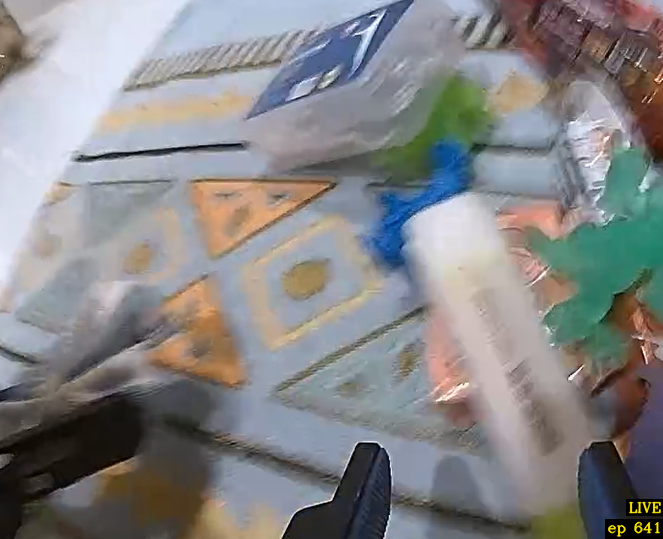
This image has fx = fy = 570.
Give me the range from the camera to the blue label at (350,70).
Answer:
Approx. 19.5 centimetres.
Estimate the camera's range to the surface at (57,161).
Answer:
Approx. 39.2 centimetres.
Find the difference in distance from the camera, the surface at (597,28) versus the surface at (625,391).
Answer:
Approx. 5.8 centimetres.
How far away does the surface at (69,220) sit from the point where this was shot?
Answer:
Approx. 33.5 centimetres.
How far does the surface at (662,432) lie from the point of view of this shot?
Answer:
Approx. 10.8 centimetres.
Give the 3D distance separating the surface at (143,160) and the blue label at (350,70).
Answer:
Approx. 17.7 centimetres.
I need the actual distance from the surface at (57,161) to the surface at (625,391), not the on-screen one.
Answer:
Approx. 40.7 centimetres.
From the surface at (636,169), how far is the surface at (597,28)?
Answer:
Approx. 7.4 centimetres.
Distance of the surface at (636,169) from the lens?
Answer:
Approx. 13.5 centimetres.
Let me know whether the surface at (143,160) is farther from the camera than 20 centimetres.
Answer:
Yes.
